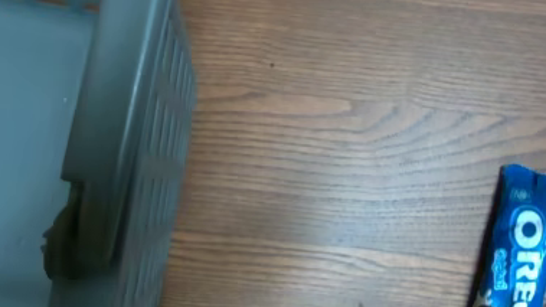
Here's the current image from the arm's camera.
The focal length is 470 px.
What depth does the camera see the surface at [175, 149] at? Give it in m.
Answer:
roughly 0.316 metres
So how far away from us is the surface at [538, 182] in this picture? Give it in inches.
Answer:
roughly 14.4 inches
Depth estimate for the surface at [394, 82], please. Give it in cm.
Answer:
roughly 39.7 centimetres
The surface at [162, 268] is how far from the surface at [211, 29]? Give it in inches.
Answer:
roughly 7.8 inches
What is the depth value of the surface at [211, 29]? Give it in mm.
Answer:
roughly 400 millimetres
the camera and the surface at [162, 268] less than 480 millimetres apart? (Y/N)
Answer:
Y
